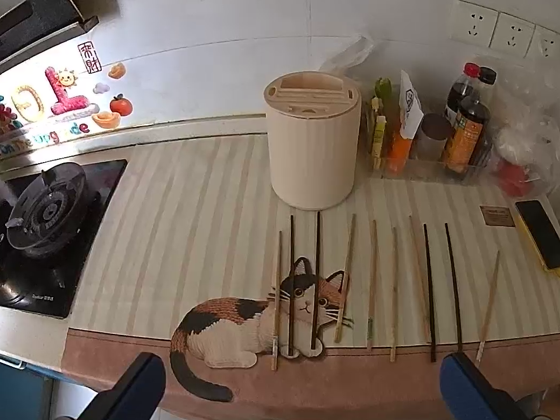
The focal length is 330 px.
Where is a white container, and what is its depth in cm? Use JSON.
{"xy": [313, 109], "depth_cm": 42.8}
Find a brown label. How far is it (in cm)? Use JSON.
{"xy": [498, 216], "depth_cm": 57.5}
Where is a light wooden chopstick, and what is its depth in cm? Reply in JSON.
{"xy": [348, 260], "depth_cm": 52.6}
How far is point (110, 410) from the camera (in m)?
0.078
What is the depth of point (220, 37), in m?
0.500
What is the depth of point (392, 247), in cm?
53.9
